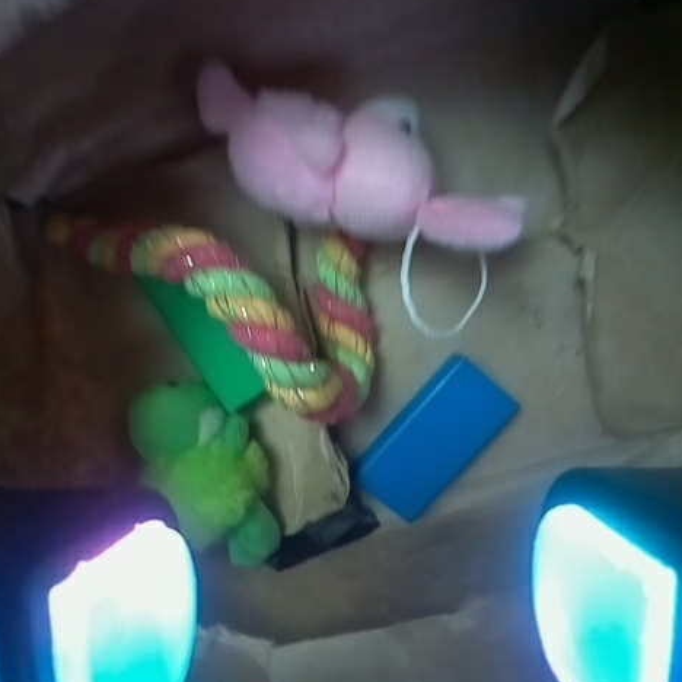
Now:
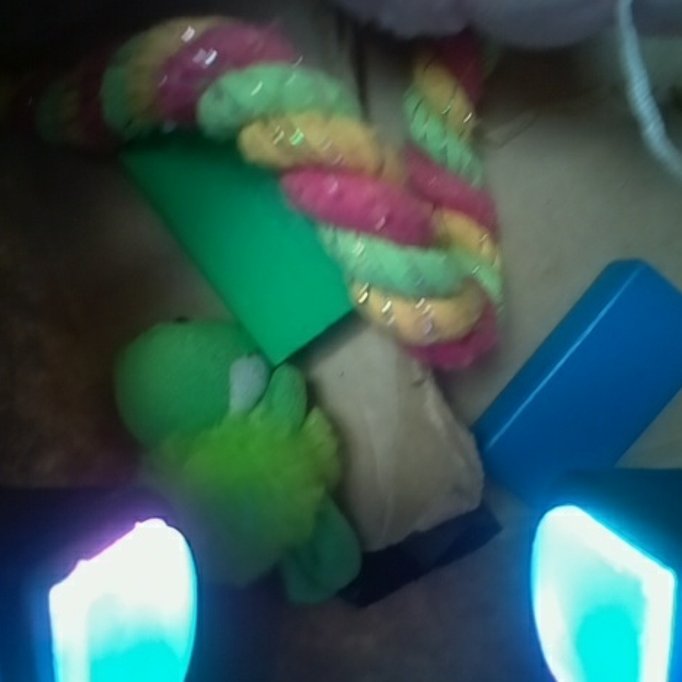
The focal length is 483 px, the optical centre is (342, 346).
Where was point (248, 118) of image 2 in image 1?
[209, 297]
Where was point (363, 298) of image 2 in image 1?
[269, 387]
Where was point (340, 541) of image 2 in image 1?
[265, 526]
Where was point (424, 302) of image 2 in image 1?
[299, 391]
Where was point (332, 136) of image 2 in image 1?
[250, 311]
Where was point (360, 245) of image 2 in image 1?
[264, 362]
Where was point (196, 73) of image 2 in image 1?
[182, 269]
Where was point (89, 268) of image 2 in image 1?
[113, 340]
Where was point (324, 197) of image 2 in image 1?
[247, 338]
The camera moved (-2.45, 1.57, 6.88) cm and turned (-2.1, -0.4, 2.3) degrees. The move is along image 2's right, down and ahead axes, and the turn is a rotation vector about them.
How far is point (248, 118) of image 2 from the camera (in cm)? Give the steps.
Same point in image 1: (209, 297)
Lens distortion: small
Corrected for the turn = (209, 297) rotated by (2.1, 0.4, -2.3) degrees = (210, 284)
Disparity in y = 284 - 118 = 166 px
Pixels from centre = 284 - 346 = -62 px
Depth = (focal length * move down - pixels from centre * move ahead) / disparity = (483 * 1.57 - (-62) * 6.88) / 166 = (758.31 - (-426.56)) / 166 = 1184.87 / 166 = 7.1 cm
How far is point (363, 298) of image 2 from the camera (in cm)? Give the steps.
Same point in image 1: (269, 387)
Lens distortion: small
Corrected for the turn = (269, 387) rotated by (2.1, 0.4, -2.3) degrees = (274, 372)
Disparity in x = 274 - 363 = -89 px
Pixels from centre = 274 - 342 = -68 px
Depth = (focal length * move right - pixels from centre * move ahead) / disparity = (483 * (-2.45) - (-68) * 6.88) / (-89) = (-1183.35 - (-467.84)) / (-89) = -715.51 / (-89) = 8.0 cm
